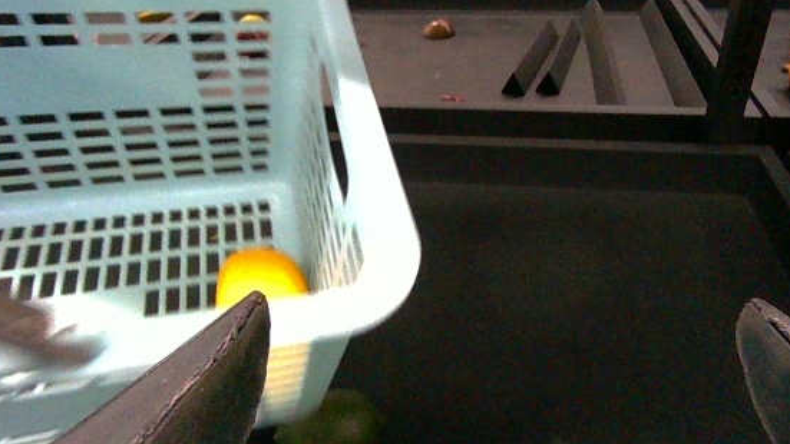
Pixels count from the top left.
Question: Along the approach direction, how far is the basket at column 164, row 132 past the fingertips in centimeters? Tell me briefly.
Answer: 30.0 cm.

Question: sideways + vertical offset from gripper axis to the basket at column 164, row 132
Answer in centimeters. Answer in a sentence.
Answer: The gripper should go 22.0 cm to the left and 10.1 cm down.

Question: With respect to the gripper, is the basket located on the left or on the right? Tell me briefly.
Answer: Left, I think.

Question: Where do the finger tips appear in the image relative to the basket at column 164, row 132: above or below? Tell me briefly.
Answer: In the image, the finger tips are below the basket at column 164, row 132.

